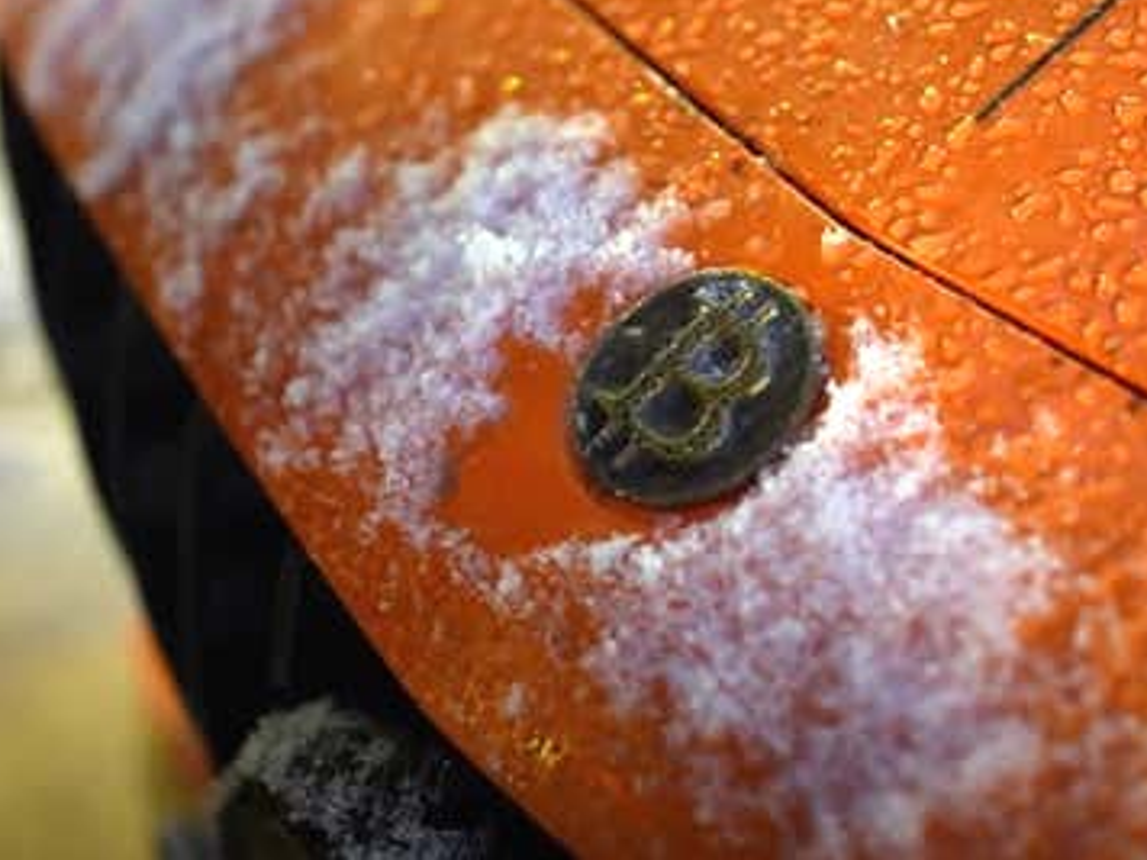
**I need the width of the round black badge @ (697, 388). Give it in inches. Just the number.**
2.6

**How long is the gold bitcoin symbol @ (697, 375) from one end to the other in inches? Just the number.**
2.1

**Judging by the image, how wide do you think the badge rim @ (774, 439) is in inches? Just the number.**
2.6

